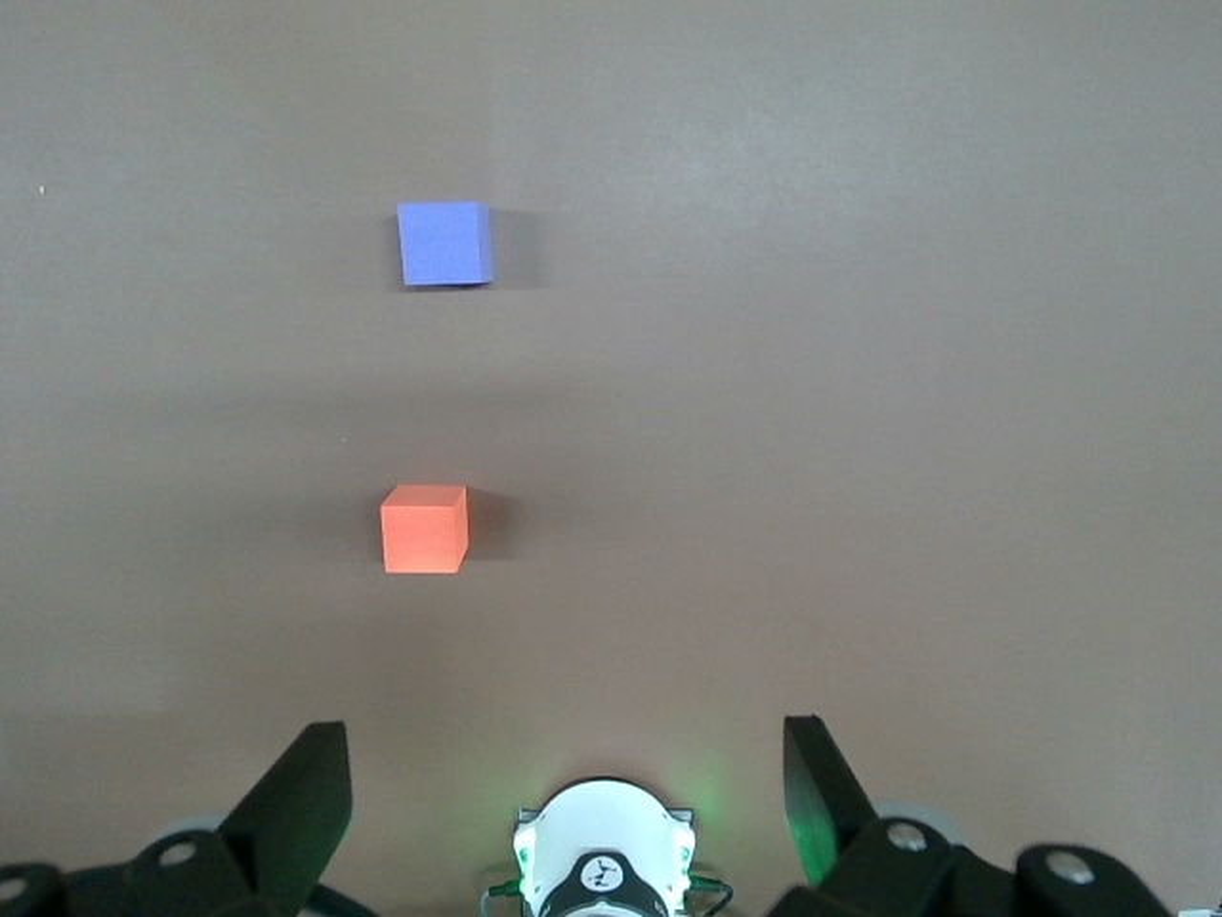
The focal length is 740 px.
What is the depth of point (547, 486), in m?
0.671
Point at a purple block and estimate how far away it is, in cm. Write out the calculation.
Position in the image: (445, 245)
Endpoints: (444, 200), (447, 286)
Span in pixels = sqrt((447 - 444)**2 + (286 - 200)**2) = 86 px
Physical span ~ 6.3 cm
Distance from the camera = focal length * physical span / span in pixels = 740 * 6.3 / 86 = 54.2 cm
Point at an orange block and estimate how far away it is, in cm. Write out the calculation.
Position in the image: (422, 528)
Endpoints: (425, 484), (425, 574)
Span in pixels = 574 - 484 = 90 px
Physical span ~ 8.0 cm
Distance from the camera = focal length * physical span / span in pixels = 740 * 8.0 / 90 = 65.8 cm
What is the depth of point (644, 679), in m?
0.724
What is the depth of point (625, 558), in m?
0.689
